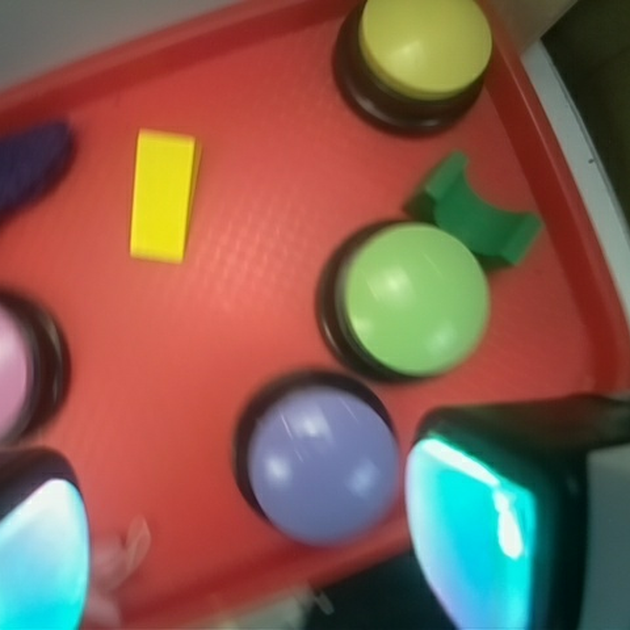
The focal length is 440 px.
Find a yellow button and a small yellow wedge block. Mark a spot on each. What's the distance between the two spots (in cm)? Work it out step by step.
Yellow button: at (424, 45), depth ≈ 20.6 cm
Small yellow wedge block: at (164, 193), depth ≈ 22.1 cm
Gap across the image ≈ 14.9 cm
Depth gap = 22.1 - 20.6 = 1.5 cm
Total distance = √(gap across the image² + depth gap²) = √(14.9² + 1.5²) = 15.0 cm
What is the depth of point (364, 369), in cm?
22.6
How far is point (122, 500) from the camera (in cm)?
22.8
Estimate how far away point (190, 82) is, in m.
0.241
